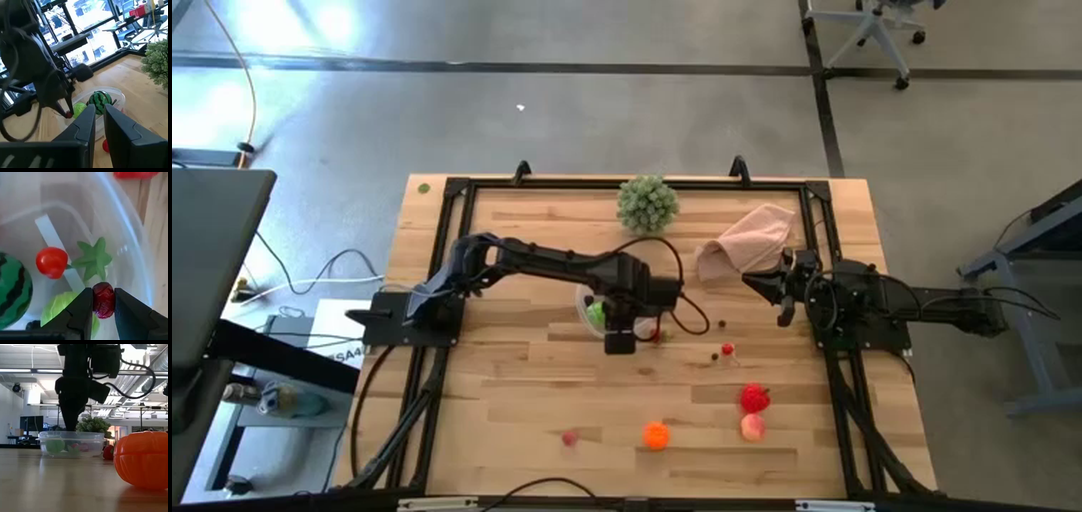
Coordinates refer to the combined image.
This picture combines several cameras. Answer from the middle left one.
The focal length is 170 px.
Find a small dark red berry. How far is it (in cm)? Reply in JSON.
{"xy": [104, 300], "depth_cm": 9.8}
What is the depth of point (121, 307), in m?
0.08
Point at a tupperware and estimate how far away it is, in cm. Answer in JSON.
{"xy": [131, 255], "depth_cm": 15.5}
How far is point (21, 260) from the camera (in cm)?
15.7
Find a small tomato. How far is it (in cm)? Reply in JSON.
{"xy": [51, 261], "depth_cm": 12.6}
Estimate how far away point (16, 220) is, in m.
0.14
